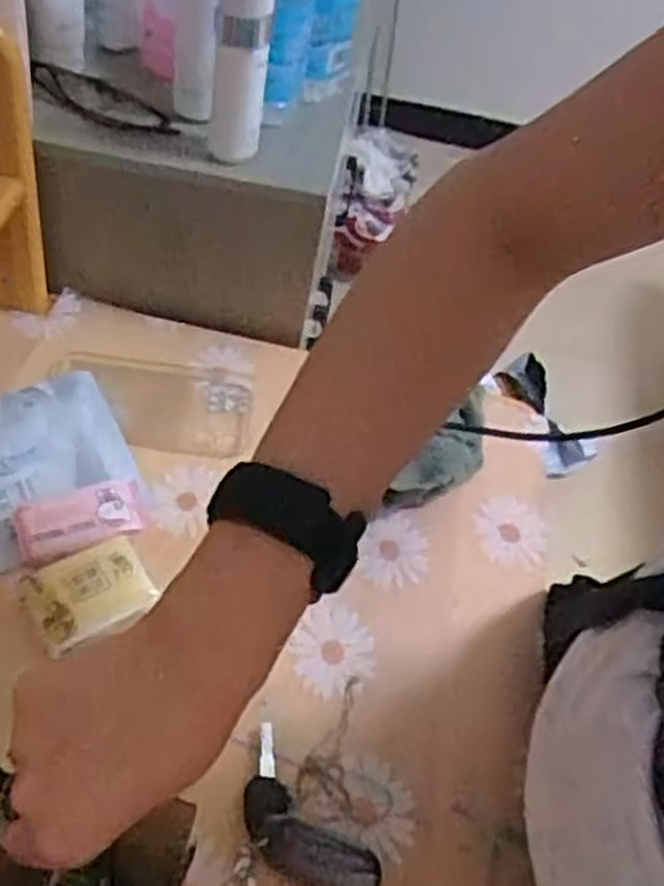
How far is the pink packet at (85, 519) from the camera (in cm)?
59.3
